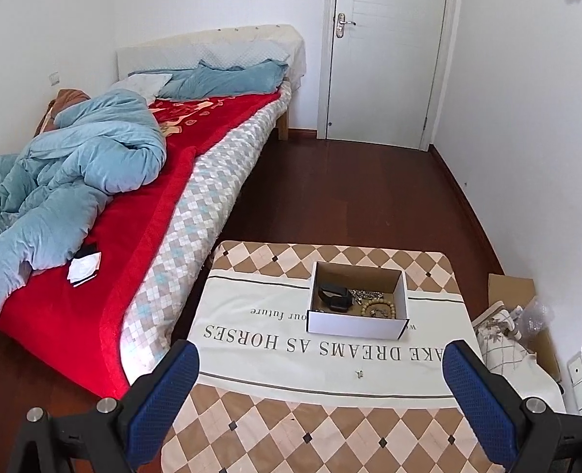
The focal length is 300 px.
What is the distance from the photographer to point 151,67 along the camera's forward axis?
1.968 metres

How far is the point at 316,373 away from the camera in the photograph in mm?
476

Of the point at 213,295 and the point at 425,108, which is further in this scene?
the point at 425,108

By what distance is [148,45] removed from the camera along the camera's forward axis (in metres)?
1.873

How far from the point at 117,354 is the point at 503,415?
61.9cm

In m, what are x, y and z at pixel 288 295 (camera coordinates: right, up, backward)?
(-0.007, -0.123, -0.610)

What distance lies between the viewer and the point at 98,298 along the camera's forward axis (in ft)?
1.729

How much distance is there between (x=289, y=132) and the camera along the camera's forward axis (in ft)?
7.794

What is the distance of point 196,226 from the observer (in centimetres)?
77.9

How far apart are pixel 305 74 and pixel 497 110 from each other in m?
1.406

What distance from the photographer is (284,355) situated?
1.657ft

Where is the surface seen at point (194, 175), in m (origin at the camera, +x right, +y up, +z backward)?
(-0.318, 0.201, -0.931)

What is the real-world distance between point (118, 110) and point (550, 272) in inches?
71.09

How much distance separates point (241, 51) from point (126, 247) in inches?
72.41

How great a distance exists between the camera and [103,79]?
6.231 ft

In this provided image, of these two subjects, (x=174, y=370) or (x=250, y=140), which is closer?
(x=174, y=370)

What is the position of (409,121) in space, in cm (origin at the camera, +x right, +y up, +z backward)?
(93.3, 94.7, -214.8)

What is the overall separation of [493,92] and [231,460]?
1.842 metres

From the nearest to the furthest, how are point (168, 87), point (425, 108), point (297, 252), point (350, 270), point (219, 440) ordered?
point (219, 440) → point (350, 270) → point (297, 252) → point (168, 87) → point (425, 108)

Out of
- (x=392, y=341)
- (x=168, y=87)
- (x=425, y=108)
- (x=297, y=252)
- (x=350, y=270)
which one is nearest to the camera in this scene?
(x=392, y=341)

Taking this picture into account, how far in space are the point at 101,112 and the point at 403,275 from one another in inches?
49.25

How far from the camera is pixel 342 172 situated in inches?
76.14

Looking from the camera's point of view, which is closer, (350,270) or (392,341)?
(392,341)
